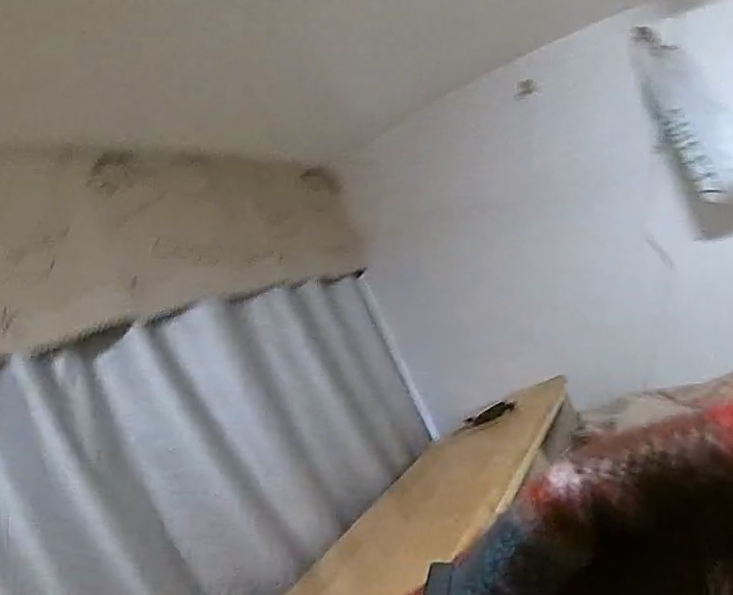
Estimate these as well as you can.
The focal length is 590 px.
Operator: Which is closer to where the photo was taken from, the spot at (x=306, y=198) or the spot at (x=511, y=450)?
Robot: the spot at (x=511, y=450)
Operator: For the spot at (x=718, y=527) and the spot at (x=474, y=111), which is farther from the camera?
Robot: the spot at (x=474, y=111)
Operator: Order the spot at (x=119, y=65) and the spot at (x=596, y=160) by distance to the camera: which is closest?
Robot: the spot at (x=119, y=65)
Operator: Report the depth value at the spot at (x=481, y=335).
Robot: 1.215 m
Operator: What's the distance between the spot at (x=306, y=198) and the spot at (x=474, y=111)?
Robot: 0.377 m
Operator: Please determine how far apart the spot at (x=596, y=160) and the spot at (x=718, y=527) are.
Robot: 1.125 m
